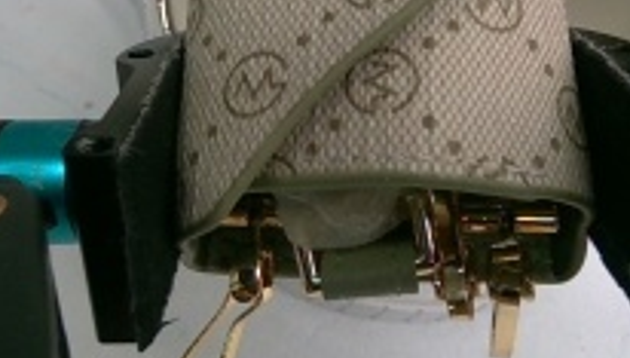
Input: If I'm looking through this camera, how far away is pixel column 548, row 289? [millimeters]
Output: 218mm or so.
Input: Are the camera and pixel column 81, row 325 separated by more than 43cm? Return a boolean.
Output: false
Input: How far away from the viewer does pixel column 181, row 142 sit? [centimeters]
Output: Roughly 9.1cm from the viewpoint.
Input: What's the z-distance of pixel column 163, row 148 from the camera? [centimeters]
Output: Maybe 8.7cm.
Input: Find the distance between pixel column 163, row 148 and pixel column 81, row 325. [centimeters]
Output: Looks like 11.6cm.
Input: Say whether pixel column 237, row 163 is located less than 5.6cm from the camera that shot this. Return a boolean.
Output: false
